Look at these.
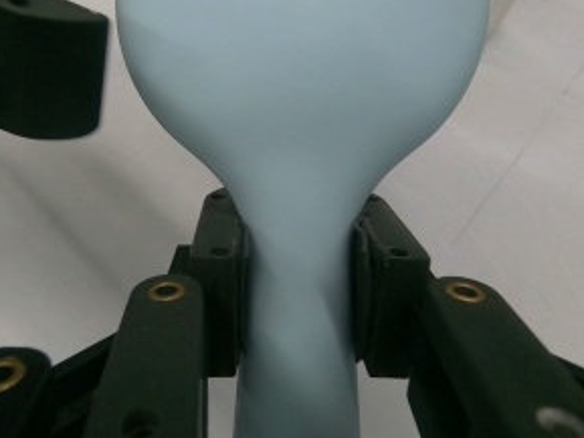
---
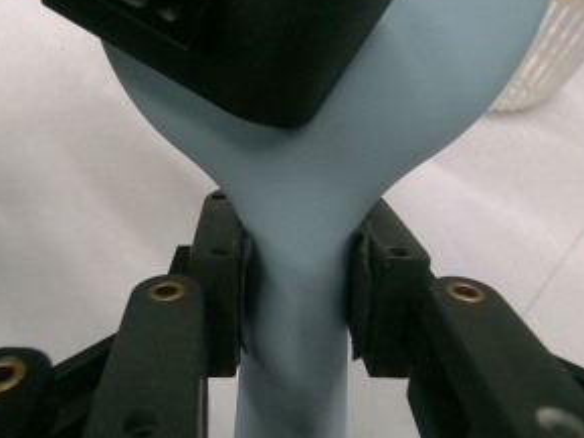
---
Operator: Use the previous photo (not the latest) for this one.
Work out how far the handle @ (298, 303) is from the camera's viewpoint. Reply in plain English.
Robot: The camera is 3.1 inches from the handle @ (298, 303).
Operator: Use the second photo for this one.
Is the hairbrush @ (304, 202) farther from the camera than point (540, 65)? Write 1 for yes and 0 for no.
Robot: 0
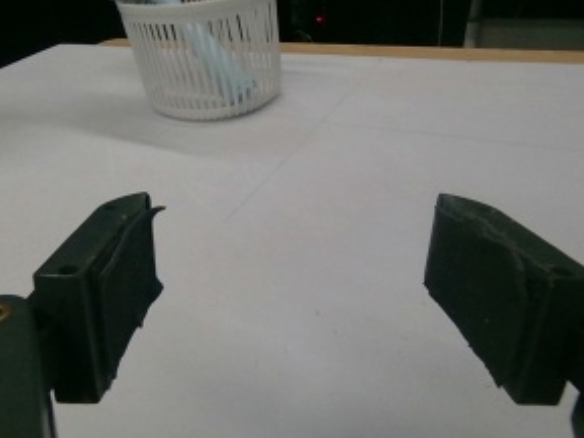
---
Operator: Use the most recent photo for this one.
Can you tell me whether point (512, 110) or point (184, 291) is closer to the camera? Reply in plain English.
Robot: It looks like point (184, 291) is nearer.
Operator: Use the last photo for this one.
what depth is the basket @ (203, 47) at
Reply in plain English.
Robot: Roughly 12.3 inches.
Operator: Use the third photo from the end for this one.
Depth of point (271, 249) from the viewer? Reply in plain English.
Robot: 3.1 inches from the camera.
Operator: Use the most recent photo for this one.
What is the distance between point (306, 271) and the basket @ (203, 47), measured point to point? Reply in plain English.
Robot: Estimated: 7.6 inches.
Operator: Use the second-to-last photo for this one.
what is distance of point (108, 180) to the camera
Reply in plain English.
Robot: The depth is 8.4 inches.
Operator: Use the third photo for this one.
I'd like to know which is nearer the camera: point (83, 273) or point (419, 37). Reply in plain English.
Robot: Looks like point (83, 273).
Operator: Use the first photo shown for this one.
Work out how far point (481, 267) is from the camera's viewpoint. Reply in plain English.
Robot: 7.5 inches.
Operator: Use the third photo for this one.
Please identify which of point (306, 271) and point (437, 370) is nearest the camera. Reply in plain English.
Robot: Point (437, 370).
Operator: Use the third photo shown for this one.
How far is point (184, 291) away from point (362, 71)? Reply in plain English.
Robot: Straight line: 11.7 inches.
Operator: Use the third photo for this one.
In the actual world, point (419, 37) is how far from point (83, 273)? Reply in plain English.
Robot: 68.8 inches
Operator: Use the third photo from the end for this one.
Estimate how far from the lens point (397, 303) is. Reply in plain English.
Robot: Somewhere near 2.8 inches.
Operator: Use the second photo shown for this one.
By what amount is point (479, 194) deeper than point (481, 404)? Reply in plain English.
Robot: 7.1 inches farther.
